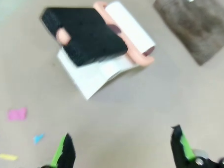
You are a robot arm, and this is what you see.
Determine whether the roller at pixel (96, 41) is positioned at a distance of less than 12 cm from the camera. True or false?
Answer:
False.
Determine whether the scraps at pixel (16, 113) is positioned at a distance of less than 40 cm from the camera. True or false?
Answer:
True.
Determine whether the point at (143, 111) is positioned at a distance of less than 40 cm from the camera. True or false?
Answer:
True.
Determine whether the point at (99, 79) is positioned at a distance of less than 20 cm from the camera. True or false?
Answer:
False.
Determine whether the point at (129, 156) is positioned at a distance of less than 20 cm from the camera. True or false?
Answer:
False.
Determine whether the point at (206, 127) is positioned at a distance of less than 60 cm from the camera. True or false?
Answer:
True.
